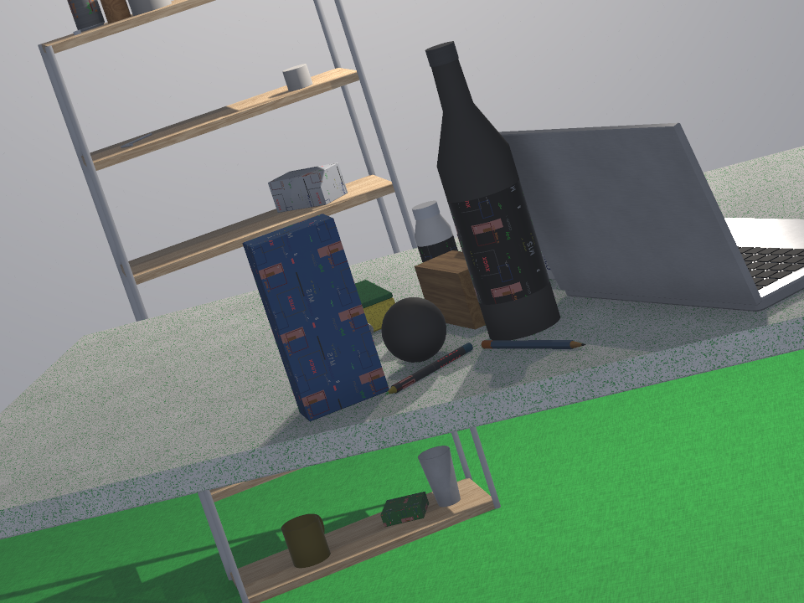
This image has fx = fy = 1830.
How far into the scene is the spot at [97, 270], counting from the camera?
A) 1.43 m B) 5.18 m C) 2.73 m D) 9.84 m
B
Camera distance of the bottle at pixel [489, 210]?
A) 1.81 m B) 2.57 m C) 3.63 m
A
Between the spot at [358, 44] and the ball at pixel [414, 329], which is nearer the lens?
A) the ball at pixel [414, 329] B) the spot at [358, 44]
A
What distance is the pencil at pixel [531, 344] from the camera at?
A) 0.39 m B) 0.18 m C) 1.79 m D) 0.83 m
C
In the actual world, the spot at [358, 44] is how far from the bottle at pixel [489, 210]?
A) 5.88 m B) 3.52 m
B
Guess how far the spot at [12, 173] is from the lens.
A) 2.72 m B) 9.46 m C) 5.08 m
C
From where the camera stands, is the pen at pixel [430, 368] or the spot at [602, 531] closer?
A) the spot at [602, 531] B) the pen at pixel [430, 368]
B
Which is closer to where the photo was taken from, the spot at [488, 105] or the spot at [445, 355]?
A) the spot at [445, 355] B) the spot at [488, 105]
A
